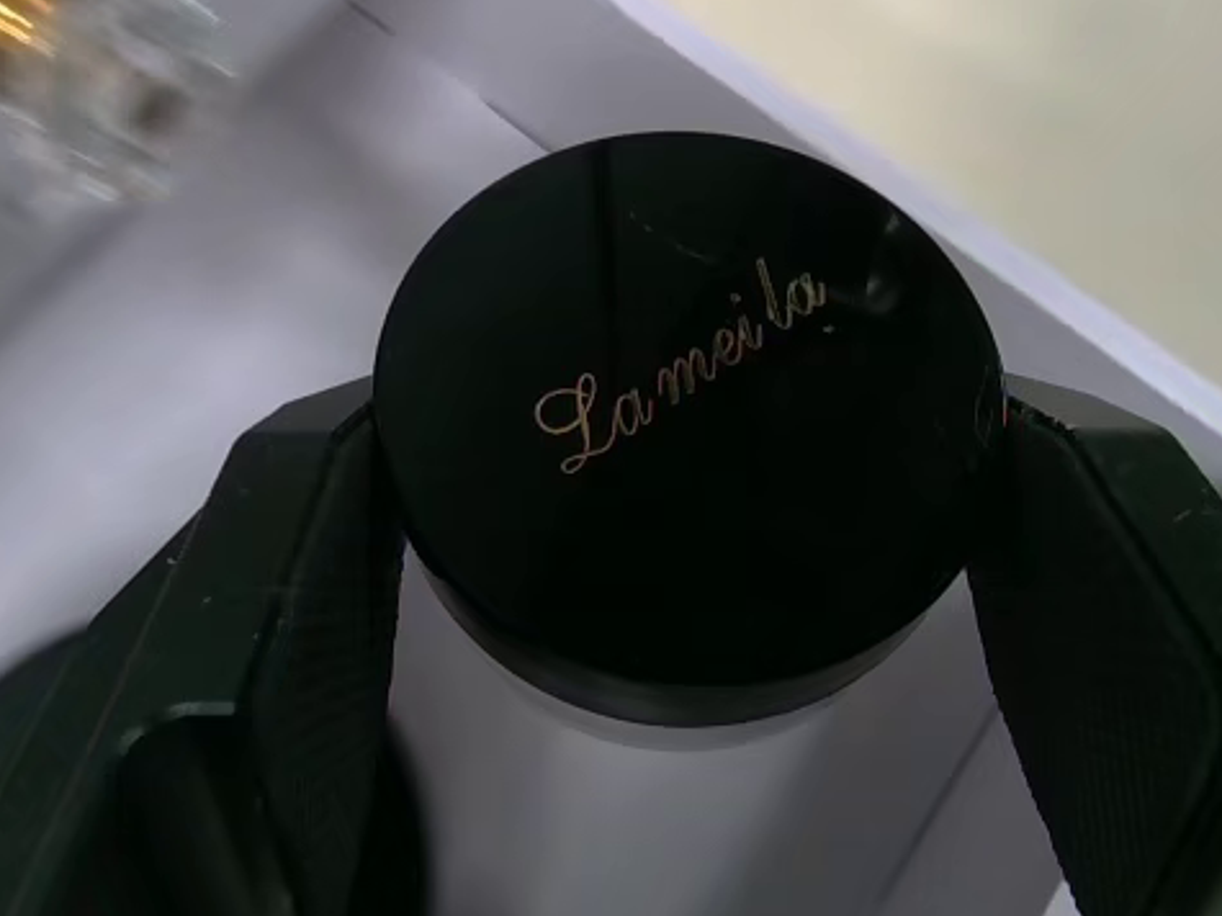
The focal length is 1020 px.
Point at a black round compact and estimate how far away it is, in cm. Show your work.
Location: (693, 387)
Endpoints: (401, 509), (990, 341)
Size in the image = √((990 − 401)² + (509 − 341)²) = 612 px
Real size ≈ 4.9 cm
Depth = focal length × real size ÷ size in the image = 1020 × 4.9 ÷ 612 = 8.2 cm
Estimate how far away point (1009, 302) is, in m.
0.118
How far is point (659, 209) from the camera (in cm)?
8.8
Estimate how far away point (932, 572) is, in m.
0.074
